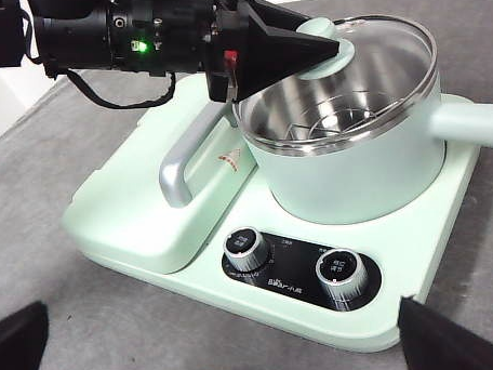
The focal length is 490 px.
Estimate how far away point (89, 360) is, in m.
0.472
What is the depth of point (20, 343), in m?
0.107
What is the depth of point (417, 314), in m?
0.110
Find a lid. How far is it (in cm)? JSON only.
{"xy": [302, 116], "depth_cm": 43.8}
